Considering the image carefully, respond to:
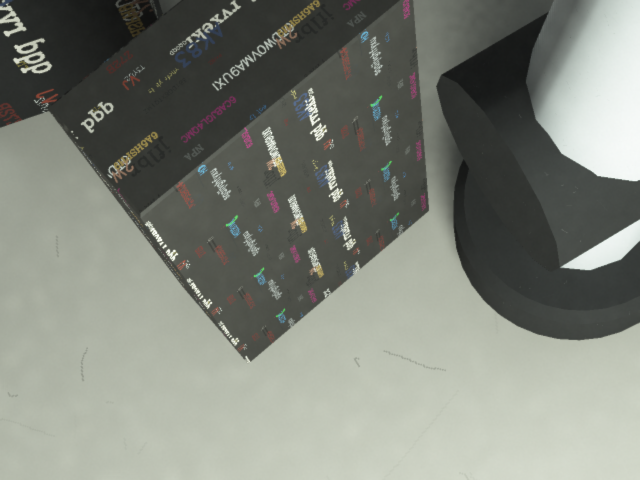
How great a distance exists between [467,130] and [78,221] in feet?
0.660

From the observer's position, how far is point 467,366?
529 millimetres

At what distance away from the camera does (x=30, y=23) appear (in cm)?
50.8

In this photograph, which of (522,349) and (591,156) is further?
(522,349)

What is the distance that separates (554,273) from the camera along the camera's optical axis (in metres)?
0.500

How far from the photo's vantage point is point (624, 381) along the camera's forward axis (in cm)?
52.1

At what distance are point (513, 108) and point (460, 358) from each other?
0.161 m

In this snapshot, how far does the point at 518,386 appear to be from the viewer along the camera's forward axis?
20.64 inches

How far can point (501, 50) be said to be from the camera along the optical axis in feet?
1.347

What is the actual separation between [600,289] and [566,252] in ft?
0.313

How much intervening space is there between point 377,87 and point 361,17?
1.55 inches

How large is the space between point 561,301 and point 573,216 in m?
0.105

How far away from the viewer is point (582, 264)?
493 millimetres

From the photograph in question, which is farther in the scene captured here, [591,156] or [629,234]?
[629,234]

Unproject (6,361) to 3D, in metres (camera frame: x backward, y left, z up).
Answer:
(-0.548, 0.126, -0.049)

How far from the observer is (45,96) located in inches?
22.23

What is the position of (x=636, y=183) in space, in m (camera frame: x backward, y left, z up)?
(-0.399, -0.093, 0.017)

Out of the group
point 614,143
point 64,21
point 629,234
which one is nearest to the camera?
point 614,143

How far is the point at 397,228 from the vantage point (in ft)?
1.757

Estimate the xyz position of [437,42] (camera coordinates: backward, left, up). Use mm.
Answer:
(-570, -49, 83)

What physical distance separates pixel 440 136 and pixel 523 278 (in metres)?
0.084

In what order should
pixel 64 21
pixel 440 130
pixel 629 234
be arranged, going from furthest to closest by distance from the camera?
pixel 440 130 > pixel 64 21 > pixel 629 234

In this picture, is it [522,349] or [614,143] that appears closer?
[614,143]
